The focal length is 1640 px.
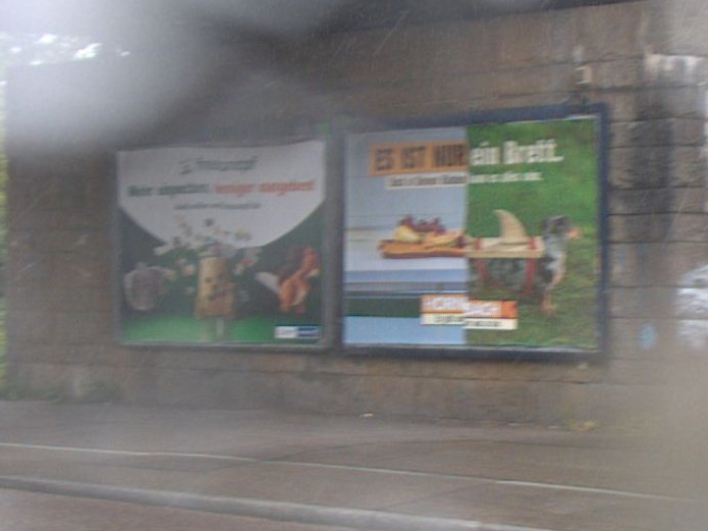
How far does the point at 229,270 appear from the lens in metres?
21.8

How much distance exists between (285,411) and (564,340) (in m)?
3.89

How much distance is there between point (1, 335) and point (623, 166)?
12236mm

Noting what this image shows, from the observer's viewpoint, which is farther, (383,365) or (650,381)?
(383,365)

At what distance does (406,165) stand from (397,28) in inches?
88.1

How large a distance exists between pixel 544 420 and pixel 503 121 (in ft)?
11.0

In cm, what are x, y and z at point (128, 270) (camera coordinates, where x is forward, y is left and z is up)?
(2297, 311, -7)

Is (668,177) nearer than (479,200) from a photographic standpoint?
Yes

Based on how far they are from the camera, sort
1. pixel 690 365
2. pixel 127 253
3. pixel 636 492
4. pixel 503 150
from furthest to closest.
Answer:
1. pixel 127 253
2. pixel 503 150
3. pixel 690 365
4. pixel 636 492

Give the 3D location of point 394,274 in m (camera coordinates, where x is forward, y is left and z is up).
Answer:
(20.18, -0.50, -0.11)

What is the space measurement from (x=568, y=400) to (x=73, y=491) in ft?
20.8

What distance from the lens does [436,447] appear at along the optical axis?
1677cm

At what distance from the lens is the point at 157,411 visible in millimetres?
21420

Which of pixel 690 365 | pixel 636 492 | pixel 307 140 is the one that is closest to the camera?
pixel 636 492

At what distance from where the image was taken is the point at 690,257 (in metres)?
18.0

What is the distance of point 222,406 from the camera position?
21704 millimetres

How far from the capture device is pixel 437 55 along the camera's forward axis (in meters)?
20.0

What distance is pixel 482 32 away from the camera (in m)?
19.6

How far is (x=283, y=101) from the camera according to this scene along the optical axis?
21.4 meters

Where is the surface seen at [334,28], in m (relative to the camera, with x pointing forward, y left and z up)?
(22.59, 0.26, 3.09)

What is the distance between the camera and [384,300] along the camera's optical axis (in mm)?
20319

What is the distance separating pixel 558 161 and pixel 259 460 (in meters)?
5.19
